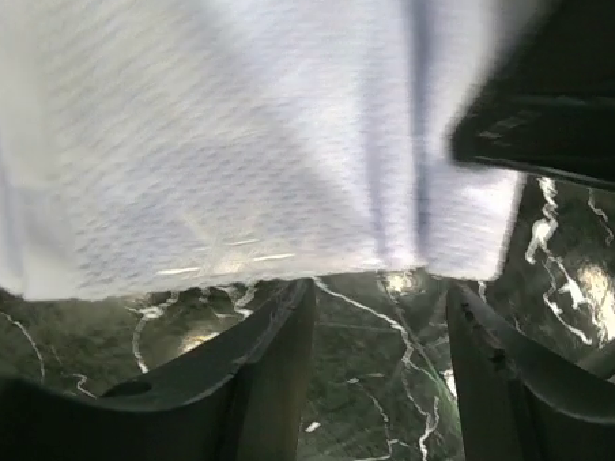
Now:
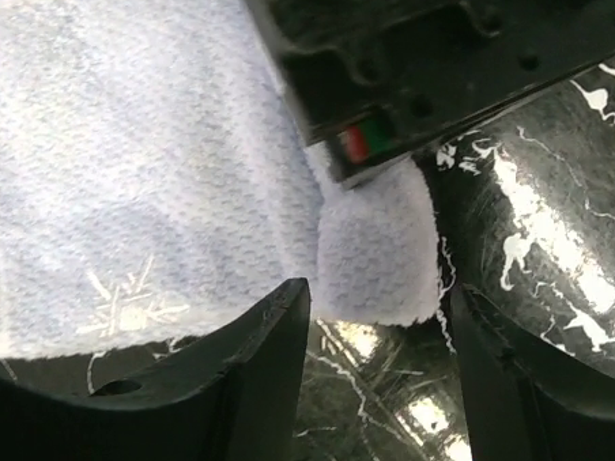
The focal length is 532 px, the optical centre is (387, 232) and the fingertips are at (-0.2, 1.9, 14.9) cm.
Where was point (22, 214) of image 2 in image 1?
[102, 137]
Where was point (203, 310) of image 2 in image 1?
[306, 259]
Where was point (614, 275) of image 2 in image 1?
[597, 257]
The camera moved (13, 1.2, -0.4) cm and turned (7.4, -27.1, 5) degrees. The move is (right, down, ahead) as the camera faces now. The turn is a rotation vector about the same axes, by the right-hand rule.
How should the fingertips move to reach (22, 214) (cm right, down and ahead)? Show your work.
Same point in image 1: (102, 137)
Lens distortion: small
Corrected for the turn = (102, 137) rotated by (-7.4, 27.1, -5) degrees = (375, 226)
Shift in x = 375 − 22 = 353 px
Pixels from centre = 375 − 387 = -12 px
Depth = (focal length × move right − pixels from centre × move ahead) ÷ shift = (532 × 13 − (-12) × (-0.4)) ÷ 353 = (6916 − 4.8) ÷ 353 = 6911.2 ÷ 353 = 19.6 cm
Right of the camera ≈ -13.6 cm
Down from the camera ≈ -0.7 cm
From the fingertips = (right, down, depth) − fingertips = (-13.6, -0.7, 19.6) − (-0.2, 1.9, 14.9) = (-13.4, -2.6, 4.7) cm
Between the fingers? no
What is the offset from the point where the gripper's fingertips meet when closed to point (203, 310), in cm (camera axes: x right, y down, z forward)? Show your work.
Same point in image 1: (306, 259)
Lens distortion: small
Corrected for the turn = (306, 259) rotated by (-7.4, 27.1, -5) degrees = (571, 329)
Shift in x = 571 − 203 = 368 px
Pixels from centre = 571 − 387 = 184 px
Depth = (focal length × move right − pixels from centre × move ahead) ÷ shift = (532 × 13 − 184 × (-0.4)) ÷ 368 = (6916 − (-73.6)) ÷ 368 = 6989.6 ÷ 368 = 19.0 cm
Right of the camera = (x − centre x) × depth ÷ focal length = (203 − 387) × 19.0 ÷ 532 = -6.6 cm
Down from the camera = (y − centre y) × depth ÷ focal length = (310 − 232) × 19.0 ÷ 532 = 2.8 cm
From the fingertips = (right, down, depth) − fingertips = (-6.6, 2.8, 19.0) − (-0.2, 1.9, 14.9) = (-6.4, 0.9, 4.1) cm
Between the fingers? no
